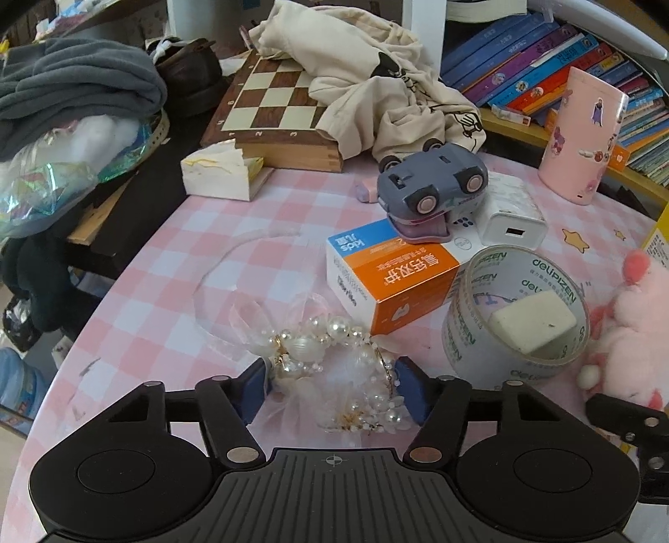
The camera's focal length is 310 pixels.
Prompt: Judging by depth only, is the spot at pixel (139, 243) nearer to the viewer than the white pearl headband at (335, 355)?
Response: No

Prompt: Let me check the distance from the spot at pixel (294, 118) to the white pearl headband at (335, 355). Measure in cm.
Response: ~23.8 centimeters

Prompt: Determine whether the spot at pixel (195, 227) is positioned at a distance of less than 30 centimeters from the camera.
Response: Yes

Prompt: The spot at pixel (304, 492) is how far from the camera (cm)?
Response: ~4.9 centimeters

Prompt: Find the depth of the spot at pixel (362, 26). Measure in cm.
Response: ~27.5 centimeters

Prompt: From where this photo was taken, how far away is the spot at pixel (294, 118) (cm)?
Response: ~27.2 centimeters

